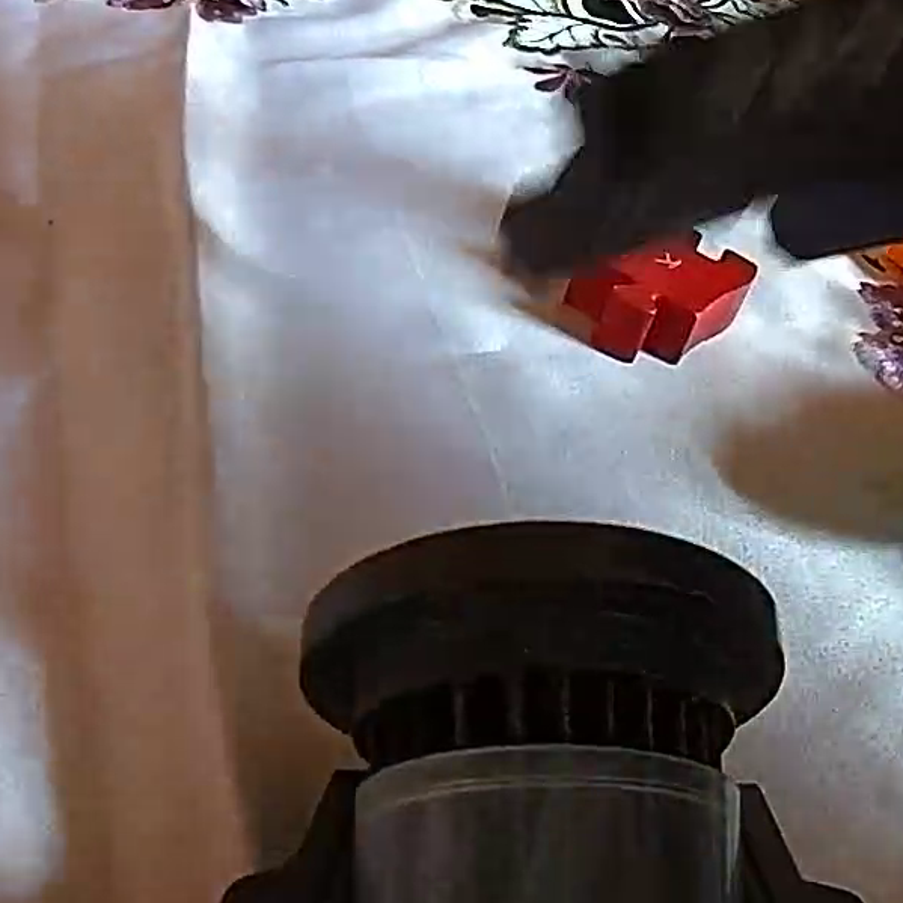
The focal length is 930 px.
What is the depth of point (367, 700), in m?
0.10
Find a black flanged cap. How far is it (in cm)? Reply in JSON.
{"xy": [511, 599], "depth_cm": 9.4}
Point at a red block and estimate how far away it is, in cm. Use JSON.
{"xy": [662, 299], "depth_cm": 19.5}
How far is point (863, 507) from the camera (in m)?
0.19
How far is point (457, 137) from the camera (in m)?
0.24
